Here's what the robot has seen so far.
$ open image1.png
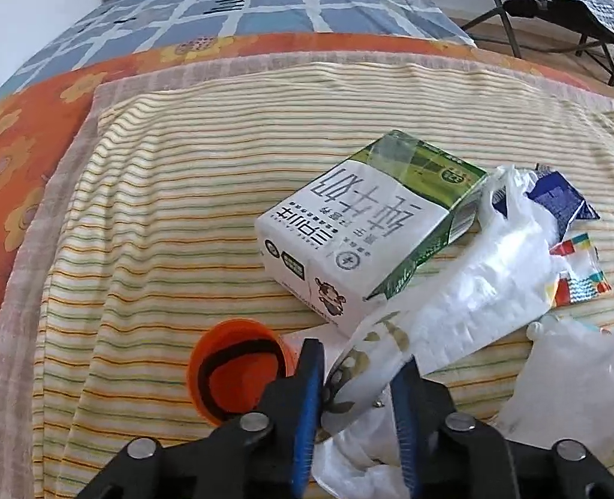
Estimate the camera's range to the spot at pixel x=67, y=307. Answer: 0.179 m
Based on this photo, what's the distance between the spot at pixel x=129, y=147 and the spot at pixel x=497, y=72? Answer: 0.382 m
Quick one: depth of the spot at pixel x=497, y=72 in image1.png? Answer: 0.344 m
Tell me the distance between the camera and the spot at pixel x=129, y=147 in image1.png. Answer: 0.261 m
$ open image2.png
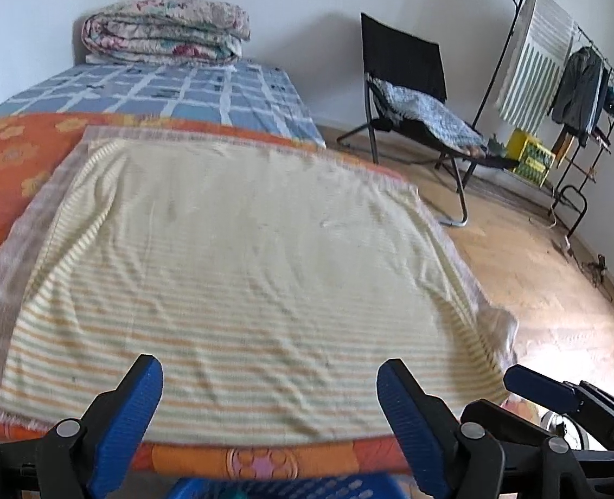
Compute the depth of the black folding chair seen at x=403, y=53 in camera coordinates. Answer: 1.539 m
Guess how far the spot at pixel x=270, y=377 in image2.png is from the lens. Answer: 0.259 m
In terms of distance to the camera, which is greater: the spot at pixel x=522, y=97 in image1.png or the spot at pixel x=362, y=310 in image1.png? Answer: the spot at pixel x=522, y=97 in image1.png
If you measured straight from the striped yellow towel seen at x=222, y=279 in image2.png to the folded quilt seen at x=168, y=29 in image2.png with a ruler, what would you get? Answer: 1.324 m
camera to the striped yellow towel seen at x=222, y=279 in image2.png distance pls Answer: 0.321 m
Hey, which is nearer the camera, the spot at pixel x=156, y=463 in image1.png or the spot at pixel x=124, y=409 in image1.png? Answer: the spot at pixel x=156, y=463 in image1.png
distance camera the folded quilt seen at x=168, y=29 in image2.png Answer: 1.094 m
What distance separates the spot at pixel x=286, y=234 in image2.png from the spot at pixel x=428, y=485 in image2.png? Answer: 0.359 m
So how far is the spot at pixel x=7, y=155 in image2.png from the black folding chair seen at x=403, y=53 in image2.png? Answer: 1.794 m
